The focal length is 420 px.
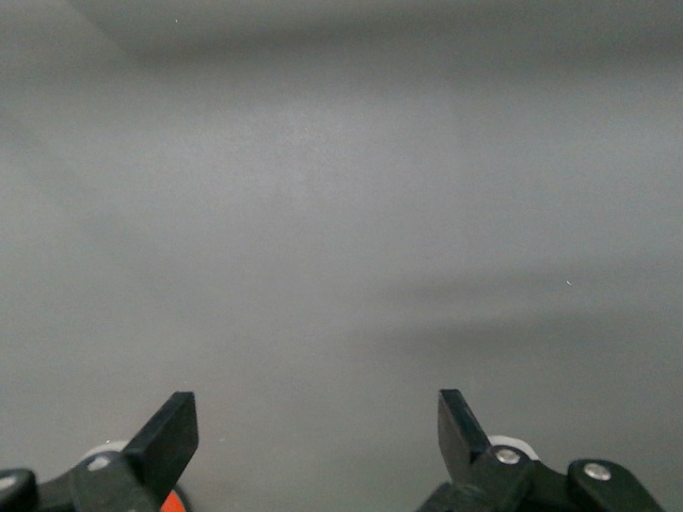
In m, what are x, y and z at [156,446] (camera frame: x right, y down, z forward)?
(-0.054, 0.054, 0.118)

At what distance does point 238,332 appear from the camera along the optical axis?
1.964ft

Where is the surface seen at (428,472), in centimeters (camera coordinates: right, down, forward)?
(12.4, 31.4, 61.0)

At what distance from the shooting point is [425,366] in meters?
0.58

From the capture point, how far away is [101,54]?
0.55m

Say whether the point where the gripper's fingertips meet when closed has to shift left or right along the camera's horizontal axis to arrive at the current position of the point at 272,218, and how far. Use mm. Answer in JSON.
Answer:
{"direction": "left", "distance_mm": 89}

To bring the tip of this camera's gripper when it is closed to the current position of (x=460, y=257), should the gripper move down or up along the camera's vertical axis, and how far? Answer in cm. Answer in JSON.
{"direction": "up", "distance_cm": 6.6}

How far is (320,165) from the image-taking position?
554mm

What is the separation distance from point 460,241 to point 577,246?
0.15 meters

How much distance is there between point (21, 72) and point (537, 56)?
2.254 feet

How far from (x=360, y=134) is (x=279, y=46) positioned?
0.509 feet

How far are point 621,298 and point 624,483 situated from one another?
55.2 cm

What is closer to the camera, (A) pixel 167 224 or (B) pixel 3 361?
(A) pixel 167 224

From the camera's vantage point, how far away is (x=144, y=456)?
114 millimetres

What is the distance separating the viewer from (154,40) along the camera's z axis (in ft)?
1.79

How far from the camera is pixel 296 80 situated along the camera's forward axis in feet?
1.77

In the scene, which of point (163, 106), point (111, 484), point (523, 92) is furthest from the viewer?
point (163, 106)

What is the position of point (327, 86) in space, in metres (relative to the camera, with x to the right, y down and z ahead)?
(-0.023, -0.227, 0.538)

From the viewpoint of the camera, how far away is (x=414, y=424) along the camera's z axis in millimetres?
600

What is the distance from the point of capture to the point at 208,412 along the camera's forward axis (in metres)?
0.62

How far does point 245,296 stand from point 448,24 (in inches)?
17.61

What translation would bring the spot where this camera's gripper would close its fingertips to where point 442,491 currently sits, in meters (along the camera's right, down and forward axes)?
(0.031, -0.014, -0.078)

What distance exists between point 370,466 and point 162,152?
54.4 centimetres

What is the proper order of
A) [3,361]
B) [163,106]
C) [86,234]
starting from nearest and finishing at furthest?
[163,106], [86,234], [3,361]

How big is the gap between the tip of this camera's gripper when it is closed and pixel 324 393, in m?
0.46

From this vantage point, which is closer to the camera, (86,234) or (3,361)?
(86,234)

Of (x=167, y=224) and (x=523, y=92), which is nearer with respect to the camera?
(x=523, y=92)
